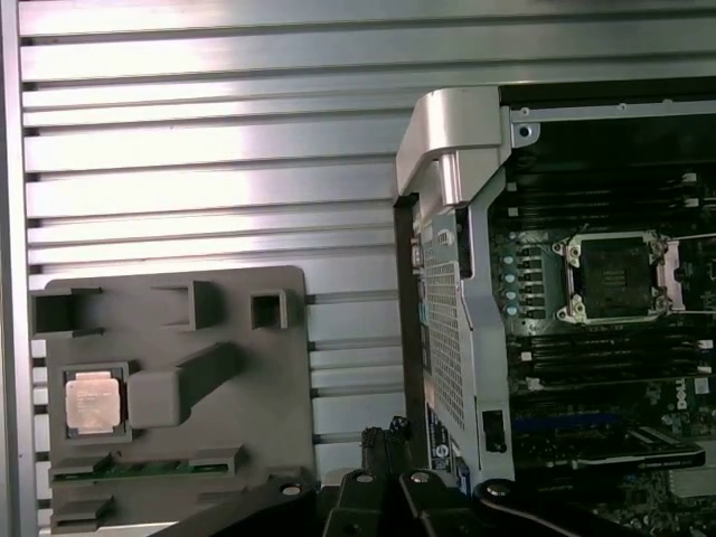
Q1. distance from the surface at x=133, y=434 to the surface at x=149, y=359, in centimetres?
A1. 6.1

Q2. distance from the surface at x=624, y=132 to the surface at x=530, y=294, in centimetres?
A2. 15.1

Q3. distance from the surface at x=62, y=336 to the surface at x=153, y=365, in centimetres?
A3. 7.2

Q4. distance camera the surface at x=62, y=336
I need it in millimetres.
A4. 333

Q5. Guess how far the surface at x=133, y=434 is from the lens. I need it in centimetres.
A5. 36.0

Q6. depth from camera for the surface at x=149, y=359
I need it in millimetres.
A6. 371

